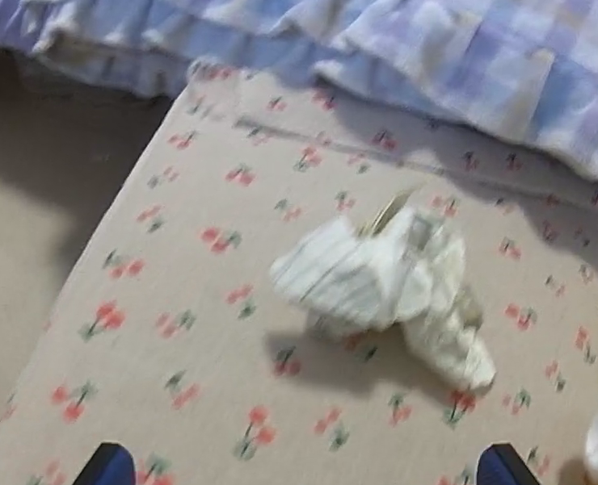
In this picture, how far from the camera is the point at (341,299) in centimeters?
16.9 centimetres.
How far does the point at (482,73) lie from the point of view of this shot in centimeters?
25.7 centimetres.
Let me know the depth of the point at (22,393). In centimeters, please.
16.3 centimetres.
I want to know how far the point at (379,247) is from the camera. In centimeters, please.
17.7 centimetres.
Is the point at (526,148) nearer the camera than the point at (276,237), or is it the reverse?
The point at (276,237).
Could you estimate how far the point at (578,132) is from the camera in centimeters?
24.4 centimetres.
